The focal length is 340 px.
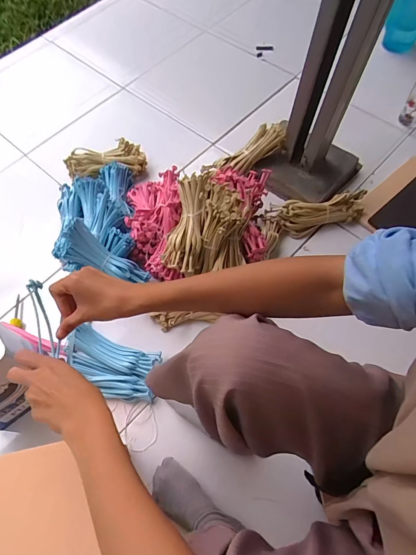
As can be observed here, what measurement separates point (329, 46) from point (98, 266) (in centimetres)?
61.9

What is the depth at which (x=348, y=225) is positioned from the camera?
86.7cm

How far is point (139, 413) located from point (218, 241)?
1.276ft

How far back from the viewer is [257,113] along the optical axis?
113.0cm

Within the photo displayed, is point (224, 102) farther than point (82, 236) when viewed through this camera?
Yes

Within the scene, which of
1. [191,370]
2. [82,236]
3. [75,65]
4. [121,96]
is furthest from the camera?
[75,65]

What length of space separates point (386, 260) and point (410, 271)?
0.066 feet

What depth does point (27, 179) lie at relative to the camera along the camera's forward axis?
1.017 meters

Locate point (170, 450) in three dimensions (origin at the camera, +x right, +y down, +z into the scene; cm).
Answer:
(-7.4, 34.0, 63.0)

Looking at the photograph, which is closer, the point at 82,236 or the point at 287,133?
the point at 82,236

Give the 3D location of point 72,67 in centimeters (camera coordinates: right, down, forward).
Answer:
(-47.0, -71.0, 122.3)

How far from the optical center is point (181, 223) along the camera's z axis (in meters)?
0.704

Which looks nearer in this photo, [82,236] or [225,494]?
[225,494]

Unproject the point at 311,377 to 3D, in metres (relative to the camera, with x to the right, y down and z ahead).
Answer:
(0.098, 0.097, 0.324)

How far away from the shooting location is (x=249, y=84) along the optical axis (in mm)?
1331

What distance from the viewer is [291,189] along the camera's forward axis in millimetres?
911

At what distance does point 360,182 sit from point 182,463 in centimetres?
80.2

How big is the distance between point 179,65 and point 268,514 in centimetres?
135.8

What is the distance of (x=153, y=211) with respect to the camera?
0.798 metres

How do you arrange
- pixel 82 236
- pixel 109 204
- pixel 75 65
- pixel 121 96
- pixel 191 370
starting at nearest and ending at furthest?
1. pixel 191 370
2. pixel 82 236
3. pixel 109 204
4. pixel 121 96
5. pixel 75 65

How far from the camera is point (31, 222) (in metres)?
1.095

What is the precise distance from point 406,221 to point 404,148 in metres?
0.245

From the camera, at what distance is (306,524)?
57.2cm
